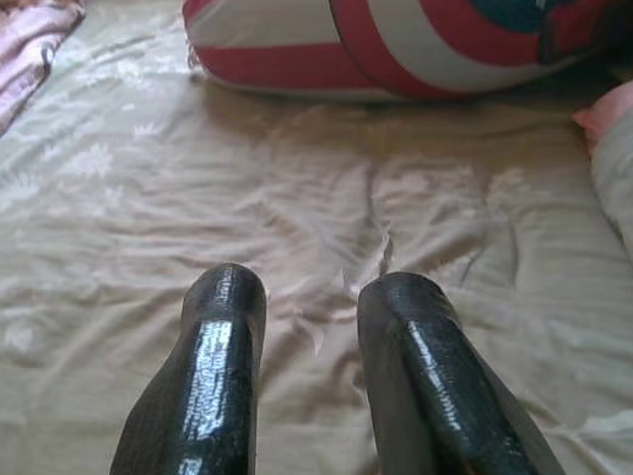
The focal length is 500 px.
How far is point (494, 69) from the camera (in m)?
0.64
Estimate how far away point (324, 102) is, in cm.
75.4
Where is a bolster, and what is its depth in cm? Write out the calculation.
Pixel: (394, 37)
Endpoints: (188, 38), (617, 38)
Apparent span = 617 - 188 = 429 px
Actual span: about 59.5 cm
Depth = focal length * actual span / apparent span = 500 * 59.5 / 429 = 69.3 cm
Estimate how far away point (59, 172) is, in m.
0.67
